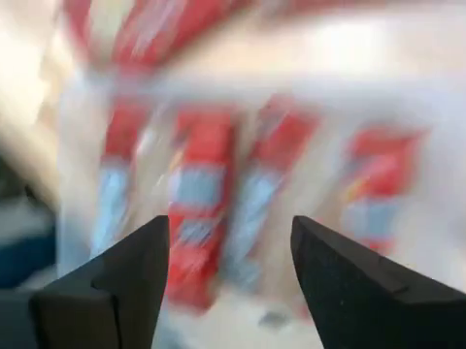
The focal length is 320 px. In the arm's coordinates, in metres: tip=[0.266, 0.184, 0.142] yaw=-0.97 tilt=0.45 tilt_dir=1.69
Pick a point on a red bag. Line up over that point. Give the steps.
Red bag: pixel (202, 178)
Going straight down, the gripper lands at: (289, 172)
Offset right in the picture ≈ -0.059 m
Offset up in the picture ≈ -0.003 m
Picture right, in the arm's axes = (cos(yaw), sin(yaw)) = (cos(-0.97), sin(-0.97)) = (0.565, -0.825)
Picture up, in the arm's axes = (-sin(yaw), cos(yaw)) = (0.825, 0.565)
Move = offset right × picture right + offset up × picture up = -0.059 × (0.565, -0.825) + (-0.003) × (0.825, 0.565) = (-0.036, 0.047) m
New position = tip + move = (0.266, 0.184) + (-0.036, 0.047) = (0.230, 0.231) m
Length of the move = √((-0.036)² + 0.047²) = 0.059 m
Lined up before moving (within 0.02 m)? 0.059 ≥ 0.02, so no
